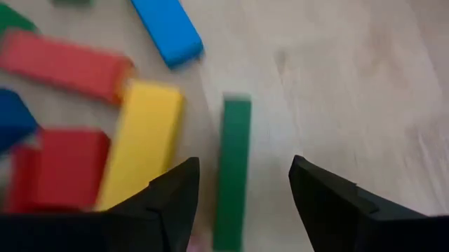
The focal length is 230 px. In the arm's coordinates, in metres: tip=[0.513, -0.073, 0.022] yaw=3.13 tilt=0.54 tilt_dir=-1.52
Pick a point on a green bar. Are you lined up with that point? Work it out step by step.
Green bar: at (233, 168)
Where the gripper would land: (245, 165)
Error right in the picture ≈ -0.007 m
Error up in the picture ≈ -0.001 m
Picture right, in the arm's axes = (cos(yaw), sin(yaw)) = (cos(3.13), sin(3.13)) = (-1.000, 0.012)
Picture up, in the arm's axes = (-sin(yaw), cos(yaw)) = (-0.012, -1.000)
Move = error right × picture right + error up × picture up = -0.007 × (-1.000, 0.012) + (-0.001) × (-0.012, -1.000) = (0.007, 0.001) m
New position = tip + move = (0.513, -0.073) + (0.007, 0.001) = (0.520, -0.072) m
Length of the move = √(0.007² + 0.001²) = 0.007 m
Lined up (within 0.02 m)? 0.007 < 0.02, so yes
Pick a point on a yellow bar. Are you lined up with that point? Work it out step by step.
Yellow bar: at (144, 140)
Where the gripper would land: (245, 165)
Error right in the picture ≈ -0.054 m
Error up in the picture ≈ 0.013 m
Picture right, in the arm's axes = (cos(yaw), sin(yaw)) = (cos(3.13), sin(3.13)) = (-1.000, 0.012)
Picture up, in the arm's axes = (-sin(yaw), cos(yaw)) = (-0.012, -1.000)
Move = error right × picture right + error up × picture up = -0.054 × (-1.000, 0.012) + 0.013 × (-0.012, -1.000) = (0.054, -0.014) m
New position = tip + move = (0.513, -0.073) + (0.054, -0.014) = (0.567, -0.087) m
Length of the move = √(0.054² + (-0.014)²) = 0.056 m
Lined up (within 0.02 m)? 0.056 ≥ 0.02, so no
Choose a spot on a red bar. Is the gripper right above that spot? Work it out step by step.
Red bar: at (63, 66)
Where the gripper would land: (245, 165)
Error right in the picture ≈ -0.098 m
Error up in the picture ≈ 0.052 m
Picture right, in the arm's axes = (cos(yaw), sin(yaw)) = (cos(3.13), sin(3.13)) = (-1.000, 0.012)
Picture up, in the arm's axes = (-sin(yaw), cos(yaw)) = (-0.012, -1.000)
Move = error right × picture right + error up × picture up = -0.098 × (-1.000, 0.012) + 0.052 × (-0.012, -1.000) = (0.097, -0.053) m
New position = tip + move = (0.513, -0.073) + (0.097, -0.053) = (0.610, -0.126) m
Length of the move = √(0.097² + (-0.053)²) = 0.111 m
Lined up (within 0.02 m)? 0.111 ≥ 0.02, so no
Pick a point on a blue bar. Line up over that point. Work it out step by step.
Blue bar: at (168, 31)
Where the gripper would land: (245, 165)
Error right in the picture ≈ -0.044 m
Error up in the picture ≈ 0.075 m
Picture right, in the arm's axes = (cos(yaw), sin(yaw)) = (cos(3.13), sin(3.13)) = (-1.000, 0.012)
Picture up, in the arm's axes = (-sin(yaw), cos(yaw)) = (-0.012, -1.000)
Move = error right × picture right + error up × picture up = -0.044 × (-1.000, 0.012) + 0.075 × (-0.012, -1.000) = (0.043, -0.076) m
New position = tip + move = (0.513, -0.073) + (0.043, -0.076) = (0.556, -0.149) m
Length of the move = √(0.043² + (-0.076)²) = 0.087 m
Lined up already (within 0.02 m)? 0.087 ≥ 0.02, so no
